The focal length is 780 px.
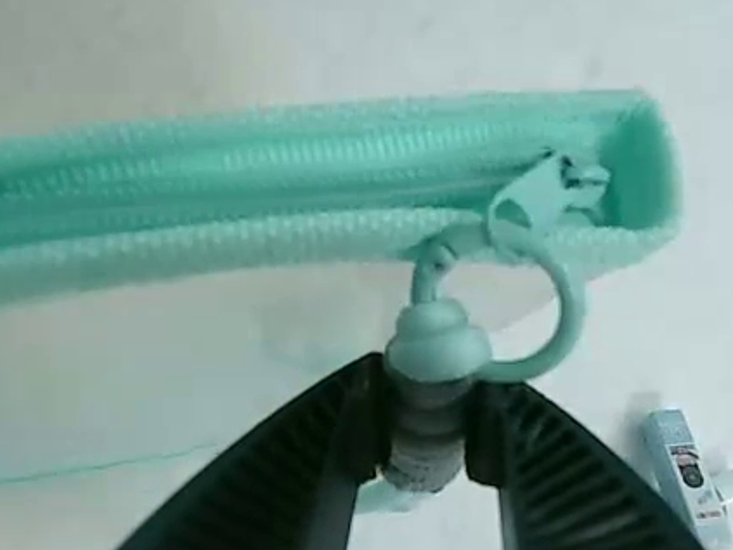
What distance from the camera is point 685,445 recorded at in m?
0.339

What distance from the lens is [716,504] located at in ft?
1.112

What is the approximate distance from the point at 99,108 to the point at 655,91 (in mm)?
251

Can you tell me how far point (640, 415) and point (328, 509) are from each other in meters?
0.278

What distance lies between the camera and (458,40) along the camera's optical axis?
347mm

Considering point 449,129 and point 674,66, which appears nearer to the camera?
point 449,129

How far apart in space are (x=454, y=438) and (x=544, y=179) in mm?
48

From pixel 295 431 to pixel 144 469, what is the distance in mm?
198

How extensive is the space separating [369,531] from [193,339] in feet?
0.338

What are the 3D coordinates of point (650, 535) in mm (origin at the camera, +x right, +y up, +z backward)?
(35, -32, -93)

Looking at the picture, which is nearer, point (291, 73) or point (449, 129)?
point (449, 129)

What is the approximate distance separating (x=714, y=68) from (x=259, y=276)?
25.2 centimetres

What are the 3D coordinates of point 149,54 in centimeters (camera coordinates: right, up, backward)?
(-8.3, 8.5, -31.4)

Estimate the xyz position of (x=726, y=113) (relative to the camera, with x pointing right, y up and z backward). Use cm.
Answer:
(18.3, 8.2, -37.9)

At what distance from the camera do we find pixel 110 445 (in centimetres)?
29.4

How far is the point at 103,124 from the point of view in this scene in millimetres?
306

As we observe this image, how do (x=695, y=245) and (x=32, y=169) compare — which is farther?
(x=695, y=245)

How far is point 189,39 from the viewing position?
318mm

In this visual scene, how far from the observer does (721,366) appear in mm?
361

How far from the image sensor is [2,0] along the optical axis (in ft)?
0.996

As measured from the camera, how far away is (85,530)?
0.289 metres
